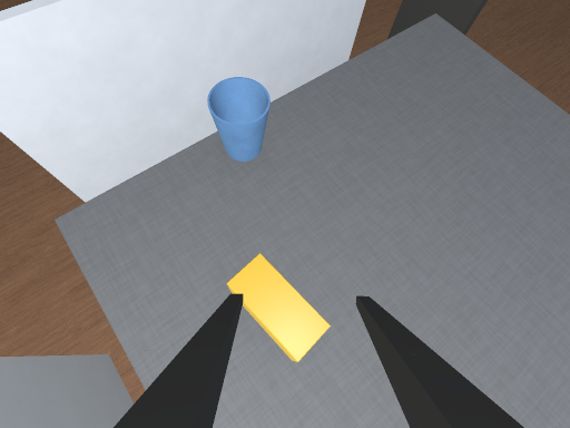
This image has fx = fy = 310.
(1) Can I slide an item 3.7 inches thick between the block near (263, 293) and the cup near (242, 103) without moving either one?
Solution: Yes
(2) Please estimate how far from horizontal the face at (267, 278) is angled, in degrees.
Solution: 0
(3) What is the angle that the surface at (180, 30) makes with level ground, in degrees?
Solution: 90
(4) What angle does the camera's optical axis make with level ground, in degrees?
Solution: 66
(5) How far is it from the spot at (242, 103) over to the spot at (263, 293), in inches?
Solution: 11.8
